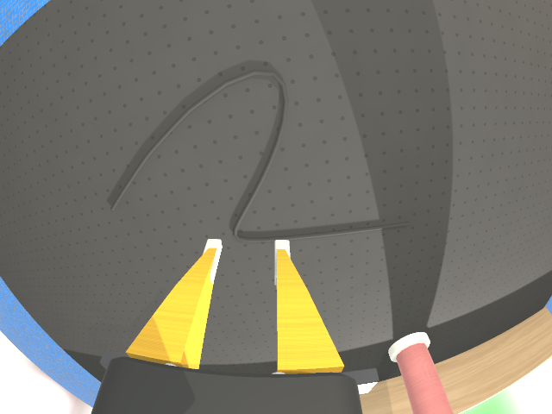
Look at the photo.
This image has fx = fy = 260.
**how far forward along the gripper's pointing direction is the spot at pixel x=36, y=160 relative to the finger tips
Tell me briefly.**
About 11.4 centimetres.

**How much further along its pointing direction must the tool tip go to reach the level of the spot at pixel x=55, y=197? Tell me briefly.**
Still 11.1 centimetres.

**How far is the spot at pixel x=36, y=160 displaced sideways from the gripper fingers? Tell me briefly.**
About 29.9 centimetres to the left.

